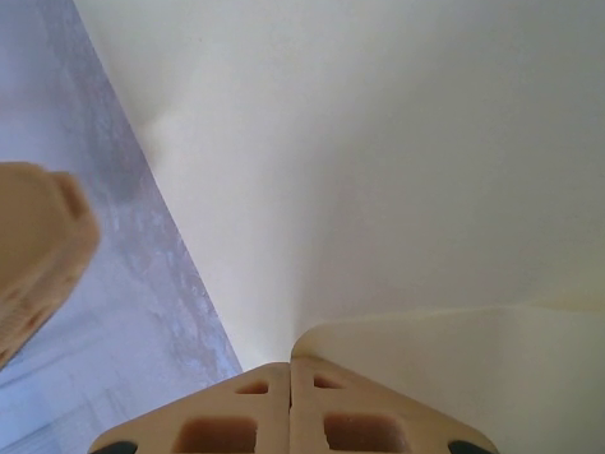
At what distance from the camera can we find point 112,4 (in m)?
0.103

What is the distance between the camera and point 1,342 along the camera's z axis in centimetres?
9.4

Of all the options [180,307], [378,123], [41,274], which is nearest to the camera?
[378,123]

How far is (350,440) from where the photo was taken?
0.075 m

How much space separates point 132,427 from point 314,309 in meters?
0.033

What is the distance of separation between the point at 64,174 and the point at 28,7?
0.088 m

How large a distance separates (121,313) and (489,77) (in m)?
0.164

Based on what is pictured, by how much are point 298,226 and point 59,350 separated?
320 mm

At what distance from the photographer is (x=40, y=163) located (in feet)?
0.656

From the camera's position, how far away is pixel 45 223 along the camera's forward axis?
8.3cm

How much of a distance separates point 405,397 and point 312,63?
1.99 inches

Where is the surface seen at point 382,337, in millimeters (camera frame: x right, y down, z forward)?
(12, 16, 74)

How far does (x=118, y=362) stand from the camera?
0.702 feet

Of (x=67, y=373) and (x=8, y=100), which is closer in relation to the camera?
(x=8, y=100)

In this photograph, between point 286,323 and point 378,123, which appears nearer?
point 378,123

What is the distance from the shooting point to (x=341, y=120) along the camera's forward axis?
0.065 m

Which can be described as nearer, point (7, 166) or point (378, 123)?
point (378, 123)

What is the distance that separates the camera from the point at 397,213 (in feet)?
0.208

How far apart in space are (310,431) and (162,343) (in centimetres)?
10.0

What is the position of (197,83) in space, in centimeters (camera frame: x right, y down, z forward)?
(-1.9, -2.6, 8.9)

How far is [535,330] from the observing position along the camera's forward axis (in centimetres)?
5.4

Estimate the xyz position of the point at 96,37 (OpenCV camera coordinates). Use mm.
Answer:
(-49, -45, 115)

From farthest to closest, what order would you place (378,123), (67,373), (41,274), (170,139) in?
1. (67,373)
2. (170,139)
3. (41,274)
4. (378,123)
